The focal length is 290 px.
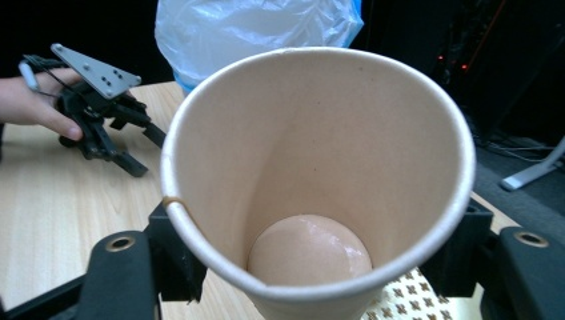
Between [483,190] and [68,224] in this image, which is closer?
[68,224]

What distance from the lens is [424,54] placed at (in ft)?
4.99

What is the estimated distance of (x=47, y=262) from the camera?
296 millimetres

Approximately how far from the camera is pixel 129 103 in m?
0.41

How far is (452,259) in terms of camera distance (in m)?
0.07

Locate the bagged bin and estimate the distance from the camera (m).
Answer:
[256,31], 0.275 m

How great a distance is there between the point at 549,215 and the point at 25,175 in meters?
1.92

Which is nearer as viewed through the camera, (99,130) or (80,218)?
(80,218)

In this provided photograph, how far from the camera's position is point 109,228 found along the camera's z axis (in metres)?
0.33

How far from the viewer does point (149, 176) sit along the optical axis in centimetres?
40.1

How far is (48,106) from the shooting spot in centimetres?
34.1

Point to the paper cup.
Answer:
(319, 174)

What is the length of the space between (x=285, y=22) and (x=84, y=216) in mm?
316

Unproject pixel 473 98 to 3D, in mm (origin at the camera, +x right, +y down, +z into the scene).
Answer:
(1222, -393, 1834)

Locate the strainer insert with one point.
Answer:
(399,300)

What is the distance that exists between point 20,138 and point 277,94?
0.51 metres

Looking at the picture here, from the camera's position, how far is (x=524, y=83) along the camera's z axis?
1.37 meters

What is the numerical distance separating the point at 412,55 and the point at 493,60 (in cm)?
56.0

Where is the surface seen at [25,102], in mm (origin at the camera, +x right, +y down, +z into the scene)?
(-297, -67, 333)

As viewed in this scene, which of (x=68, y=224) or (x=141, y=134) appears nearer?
(x=68, y=224)
